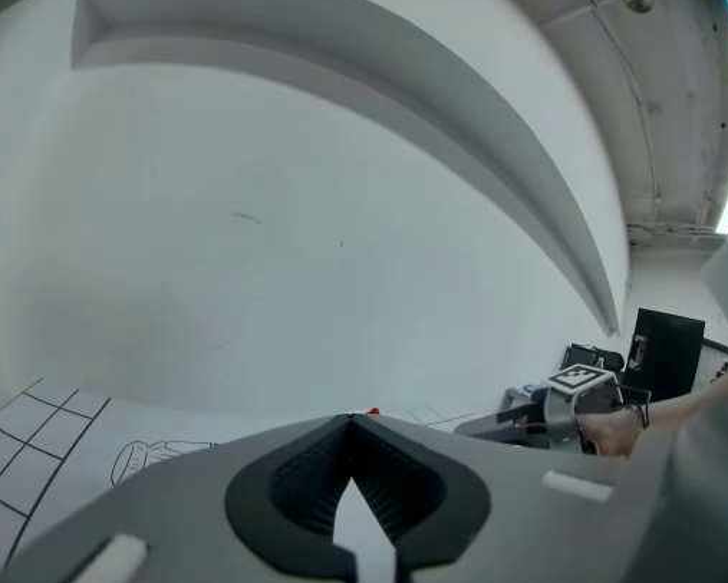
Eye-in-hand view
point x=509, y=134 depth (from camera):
39 cm
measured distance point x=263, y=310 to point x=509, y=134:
63 cm
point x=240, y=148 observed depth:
28 cm
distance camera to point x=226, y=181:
28 cm
